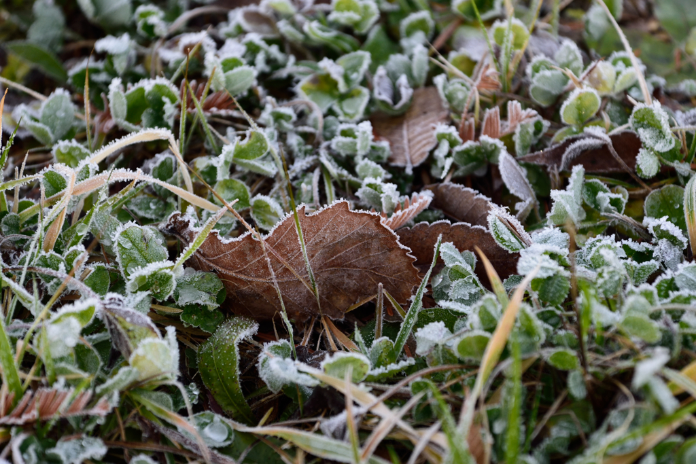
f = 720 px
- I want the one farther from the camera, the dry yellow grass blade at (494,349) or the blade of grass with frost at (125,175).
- The blade of grass with frost
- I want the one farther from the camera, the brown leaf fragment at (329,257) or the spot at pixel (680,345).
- The brown leaf fragment at (329,257)
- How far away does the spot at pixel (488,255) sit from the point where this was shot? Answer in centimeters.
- 22.6cm
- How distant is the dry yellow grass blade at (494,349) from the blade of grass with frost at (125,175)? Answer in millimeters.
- 122mm
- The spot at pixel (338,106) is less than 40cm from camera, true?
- Yes
